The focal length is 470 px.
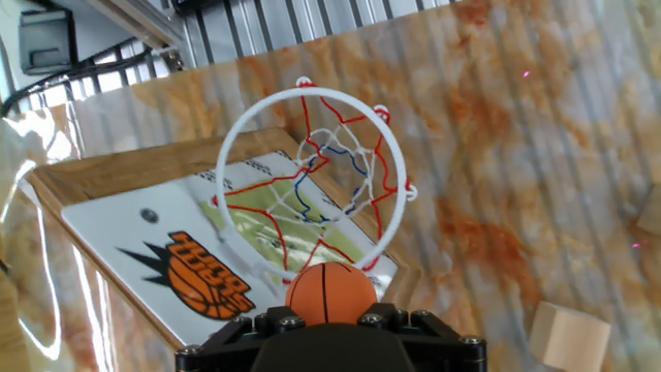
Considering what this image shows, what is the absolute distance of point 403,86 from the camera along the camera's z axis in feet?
1.956

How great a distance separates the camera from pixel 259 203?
1.455 feet

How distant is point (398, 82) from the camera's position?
59.7cm

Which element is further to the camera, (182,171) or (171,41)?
(171,41)

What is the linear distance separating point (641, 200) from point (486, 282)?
0.682 feet

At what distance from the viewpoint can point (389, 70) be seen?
598 mm

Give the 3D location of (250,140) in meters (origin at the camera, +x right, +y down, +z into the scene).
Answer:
(-0.093, -0.058, 0.516)

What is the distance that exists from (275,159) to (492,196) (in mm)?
271

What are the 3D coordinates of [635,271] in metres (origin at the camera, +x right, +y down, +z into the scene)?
(0.360, 0.094, 0.559)

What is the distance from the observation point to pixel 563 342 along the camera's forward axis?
0.506 metres

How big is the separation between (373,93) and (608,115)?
0.287 metres

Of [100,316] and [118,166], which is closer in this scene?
[118,166]

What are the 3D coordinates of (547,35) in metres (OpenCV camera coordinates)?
(0.265, -0.194, 0.581)

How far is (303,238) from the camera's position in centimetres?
43.0

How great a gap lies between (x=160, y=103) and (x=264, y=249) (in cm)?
34.1

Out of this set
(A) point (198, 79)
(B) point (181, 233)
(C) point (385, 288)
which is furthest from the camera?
(A) point (198, 79)

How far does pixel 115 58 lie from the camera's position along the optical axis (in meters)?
0.633

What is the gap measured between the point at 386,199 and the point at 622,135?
0.294 metres

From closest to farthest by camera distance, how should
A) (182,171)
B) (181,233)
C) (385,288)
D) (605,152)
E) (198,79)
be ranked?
(181,233) → (182,171) → (385,288) → (605,152) → (198,79)

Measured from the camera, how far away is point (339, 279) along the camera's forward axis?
0.179 m

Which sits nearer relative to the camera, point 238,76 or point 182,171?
point 182,171

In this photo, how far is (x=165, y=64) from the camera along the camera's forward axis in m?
0.619

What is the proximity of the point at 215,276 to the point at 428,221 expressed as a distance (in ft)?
1.090
